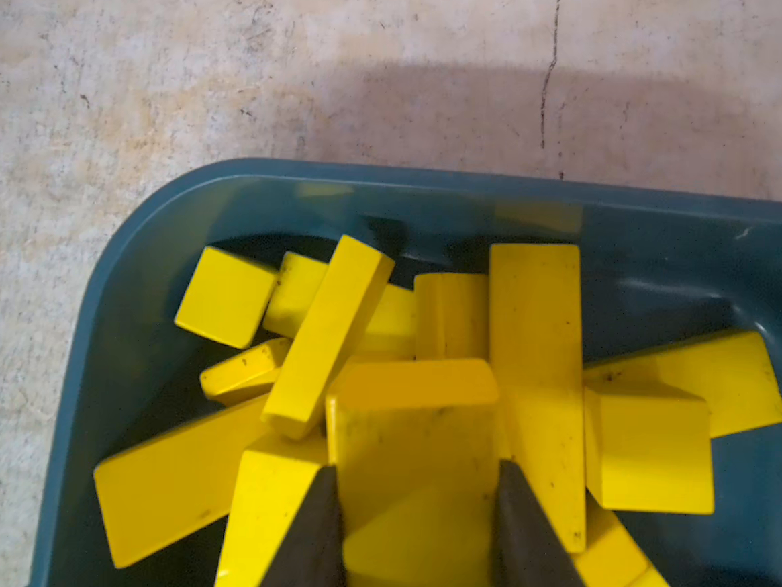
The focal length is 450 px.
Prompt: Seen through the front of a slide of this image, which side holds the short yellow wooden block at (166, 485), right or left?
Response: left

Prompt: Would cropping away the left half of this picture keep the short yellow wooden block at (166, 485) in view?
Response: no

